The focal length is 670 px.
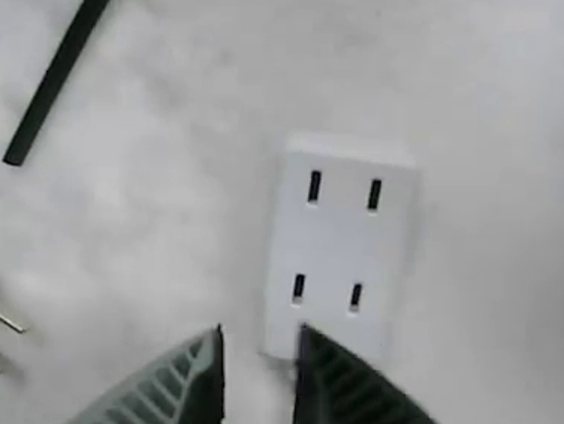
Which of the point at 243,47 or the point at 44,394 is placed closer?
the point at 243,47

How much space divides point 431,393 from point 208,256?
2.45 inches

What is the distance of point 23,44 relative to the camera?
6.00 inches

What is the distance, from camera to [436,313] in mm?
157

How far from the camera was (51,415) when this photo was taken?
17.2 cm

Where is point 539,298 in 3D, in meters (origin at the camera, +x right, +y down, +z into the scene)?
(0.058, 0.020, 0.154)

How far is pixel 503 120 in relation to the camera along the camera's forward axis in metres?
0.146

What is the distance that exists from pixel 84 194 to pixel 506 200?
0.315 ft

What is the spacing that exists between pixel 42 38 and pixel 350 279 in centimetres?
8.9

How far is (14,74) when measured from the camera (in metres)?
0.154

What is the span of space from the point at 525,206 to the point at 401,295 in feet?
0.110

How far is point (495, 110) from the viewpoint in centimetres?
14.6

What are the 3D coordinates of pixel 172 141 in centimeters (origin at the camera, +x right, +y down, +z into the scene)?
(-2.5, -1.6, 15.4)

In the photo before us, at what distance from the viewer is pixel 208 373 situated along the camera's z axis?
115 millimetres

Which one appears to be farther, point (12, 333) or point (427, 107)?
point (12, 333)

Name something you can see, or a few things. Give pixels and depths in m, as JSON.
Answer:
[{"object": "white table", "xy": [561, 92], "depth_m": 0.144}, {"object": "white four-slot outlet block", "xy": [344, 249], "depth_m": 0.155}]

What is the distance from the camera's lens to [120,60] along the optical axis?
0.151 meters
